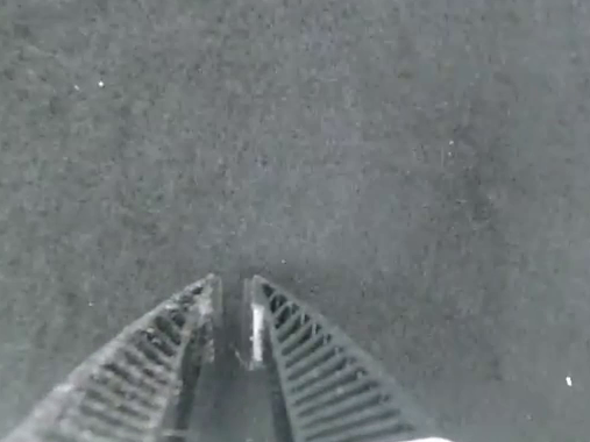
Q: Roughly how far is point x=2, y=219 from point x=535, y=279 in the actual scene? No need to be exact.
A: 146 millimetres
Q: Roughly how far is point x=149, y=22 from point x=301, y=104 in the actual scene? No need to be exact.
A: 44 millimetres
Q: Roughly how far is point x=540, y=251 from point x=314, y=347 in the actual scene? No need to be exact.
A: 87 millimetres
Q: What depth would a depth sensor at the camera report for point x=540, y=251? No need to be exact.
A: 159 millimetres
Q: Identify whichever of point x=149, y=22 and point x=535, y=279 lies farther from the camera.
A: Point x=535, y=279
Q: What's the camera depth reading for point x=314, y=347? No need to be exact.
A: 106 millimetres
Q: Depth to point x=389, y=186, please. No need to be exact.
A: 149 millimetres
